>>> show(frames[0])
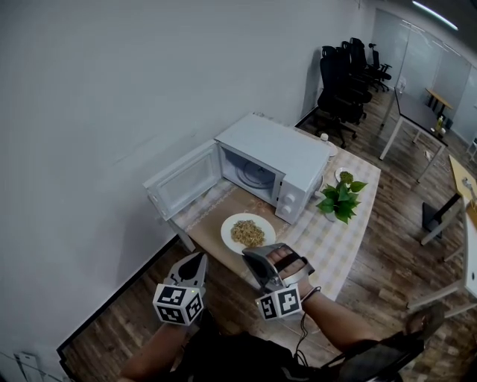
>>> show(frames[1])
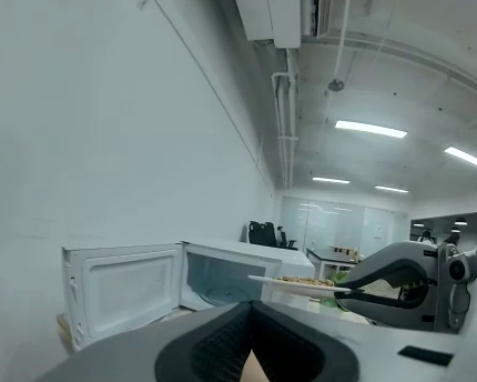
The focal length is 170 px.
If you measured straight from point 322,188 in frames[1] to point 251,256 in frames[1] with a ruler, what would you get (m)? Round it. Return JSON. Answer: {"answer_m": 5.1}
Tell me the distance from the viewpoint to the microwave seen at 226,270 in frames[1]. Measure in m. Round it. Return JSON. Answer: {"answer_m": 0.7}
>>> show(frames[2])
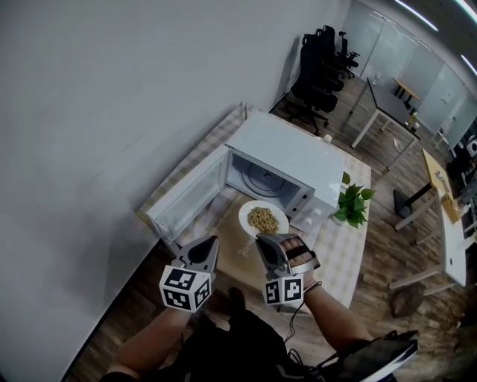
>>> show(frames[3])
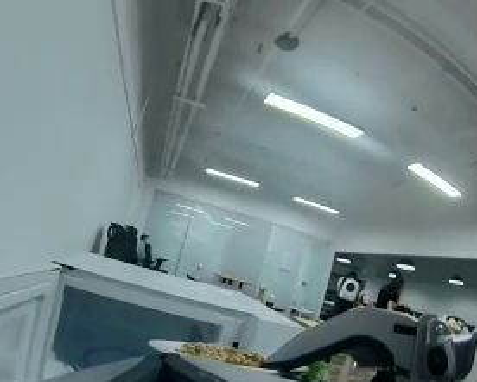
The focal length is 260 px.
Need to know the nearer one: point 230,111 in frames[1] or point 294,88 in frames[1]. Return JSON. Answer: {"answer": "point 230,111 in frames[1]"}
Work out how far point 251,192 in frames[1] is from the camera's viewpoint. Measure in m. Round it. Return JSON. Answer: {"answer_m": 2.6}
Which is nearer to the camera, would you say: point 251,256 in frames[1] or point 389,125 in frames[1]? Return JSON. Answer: {"answer": "point 251,256 in frames[1]"}
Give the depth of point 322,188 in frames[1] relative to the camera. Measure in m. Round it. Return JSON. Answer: {"answer_m": 4.8}
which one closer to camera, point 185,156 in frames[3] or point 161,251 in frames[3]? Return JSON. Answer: {"answer": "point 161,251 in frames[3]"}
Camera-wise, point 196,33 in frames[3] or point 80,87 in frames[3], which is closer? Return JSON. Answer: {"answer": "point 80,87 in frames[3]"}
